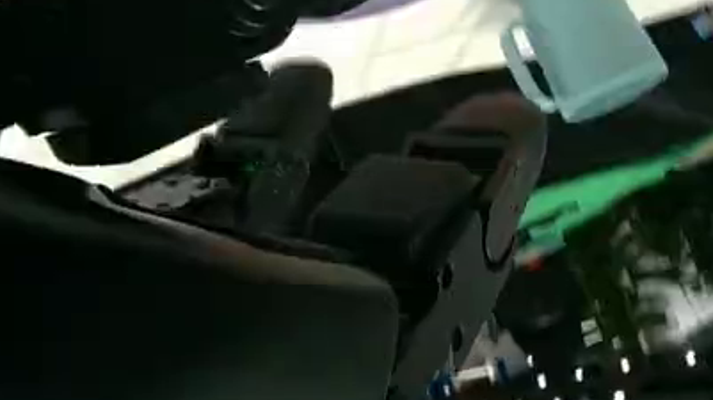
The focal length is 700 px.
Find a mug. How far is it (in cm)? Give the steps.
Location: (596, 56)
Endpoints: (516, 79), (627, 9)
Size in pixels = √((627 - 516)² + (79 - 9)²) = 131 px
Real size ≈ 8.8 cm
Distance = focal length × real size / size in pixels = 700 × 8.8 / 131 = 47.0 cm
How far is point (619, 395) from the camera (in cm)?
429.0
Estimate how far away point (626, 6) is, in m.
0.48
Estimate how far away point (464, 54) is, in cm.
56.7
